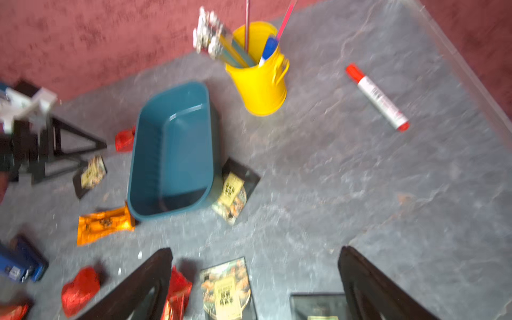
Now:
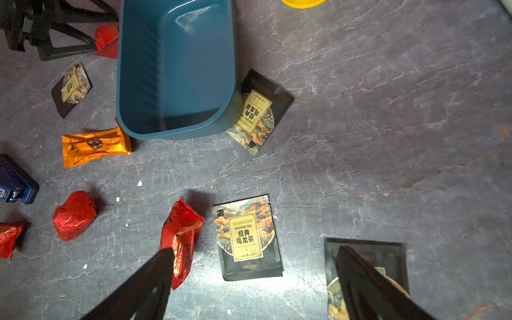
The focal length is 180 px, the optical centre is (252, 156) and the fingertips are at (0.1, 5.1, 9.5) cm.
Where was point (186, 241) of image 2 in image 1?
[176, 306]
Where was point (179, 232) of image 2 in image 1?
[171, 297]
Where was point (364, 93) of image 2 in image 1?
[307, 172]
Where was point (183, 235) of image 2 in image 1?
[174, 301]
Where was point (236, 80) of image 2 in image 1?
[216, 168]
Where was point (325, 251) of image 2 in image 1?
[291, 306]
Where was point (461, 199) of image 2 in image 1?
[384, 251]
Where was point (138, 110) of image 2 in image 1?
[143, 193]
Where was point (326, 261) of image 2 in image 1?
[292, 315]
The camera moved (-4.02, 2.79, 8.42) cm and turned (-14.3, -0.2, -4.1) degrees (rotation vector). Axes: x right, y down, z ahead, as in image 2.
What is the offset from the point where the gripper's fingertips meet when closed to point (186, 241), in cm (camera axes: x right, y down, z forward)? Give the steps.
In image 1: (176, 306)
Lens distortion: small
With the camera's turn undone = (176, 306) rotated by (14.3, 0.2, 4.1) degrees = (180, 237)
Disparity in x = 180 - 186 = -6 px, too small to triangulate
Depth: about 21.8 cm
Right of the camera: about -8.0 cm
Down from the camera: about 9.7 cm
From the fingertips = (right, down, depth) - fingertips = (-8.0, 9.7, 21.8) - (0.1, 5.1, 9.5) = (-8.1, 4.6, 12.3) cm
Would closing now pinch that exact spot? no
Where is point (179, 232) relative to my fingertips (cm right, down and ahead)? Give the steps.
In image 1: (171, 297)
Lens distortion: small
With the camera's turn undone = (171, 297) rotated by (14.3, 0.2, 4.1) degrees = (176, 230)
Disparity in x = 176 - 179 = -3 px, too small to triangulate
Depth: about 20.8 cm
Right of the camera: about -8.4 cm
Down from the camera: about 8.2 cm
From the fingertips = (right, down, depth) - fingertips = (-8.4, 8.2, 20.8) - (0.1, 5.1, 9.5) = (-8.5, 3.1, 11.3) cm
Would closing now pinch that exact spot? no
